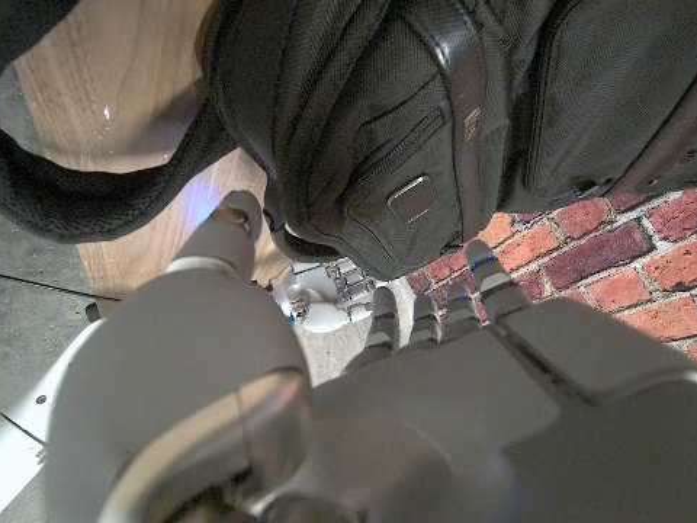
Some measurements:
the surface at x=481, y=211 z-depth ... 0.312 m
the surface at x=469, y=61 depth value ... 0.140 m
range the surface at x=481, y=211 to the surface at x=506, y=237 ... 0.506 m
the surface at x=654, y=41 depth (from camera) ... 0.169 m
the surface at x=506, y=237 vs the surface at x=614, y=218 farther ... The surface at x=506, y=237
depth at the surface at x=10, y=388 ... 0.612 m
